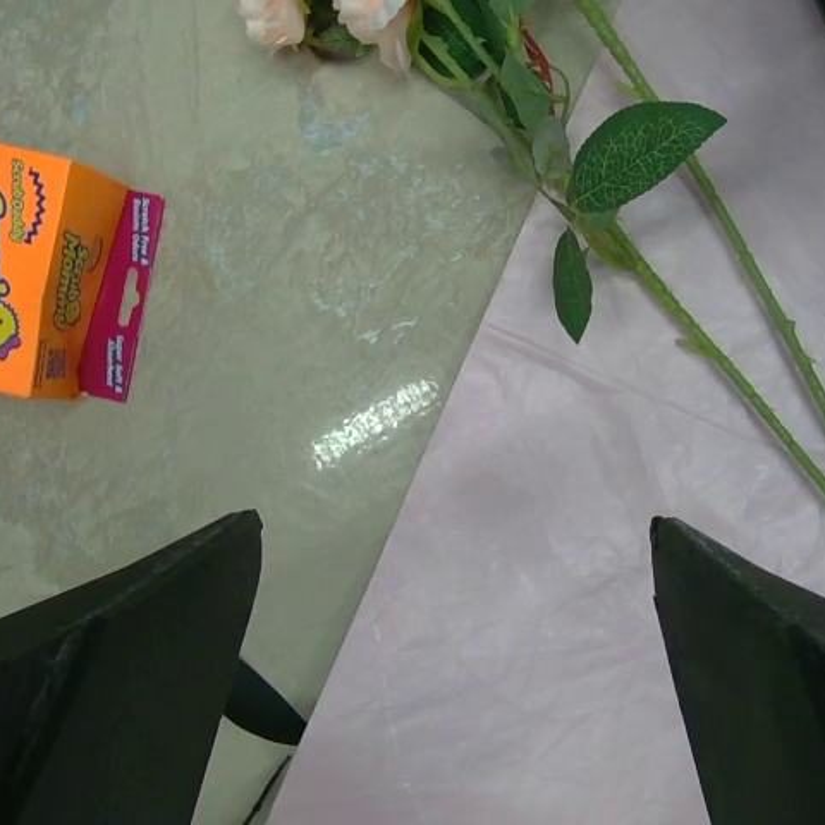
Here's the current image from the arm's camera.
I need to move sideways to line up with the orange sponge box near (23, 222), and the move is 7.3in to the left.
For the fingertips to be even with the orange sponge box, the arm must advance 6.6in.
